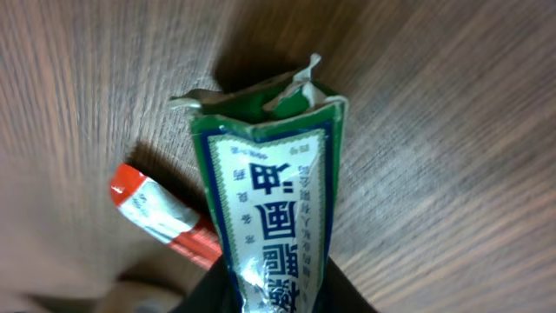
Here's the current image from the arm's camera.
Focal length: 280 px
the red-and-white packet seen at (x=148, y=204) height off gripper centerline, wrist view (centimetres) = up by 1.0
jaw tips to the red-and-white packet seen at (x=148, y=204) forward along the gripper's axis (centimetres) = 1.6
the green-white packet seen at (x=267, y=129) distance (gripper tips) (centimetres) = 5.9
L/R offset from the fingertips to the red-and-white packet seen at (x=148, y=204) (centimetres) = left by 4.8
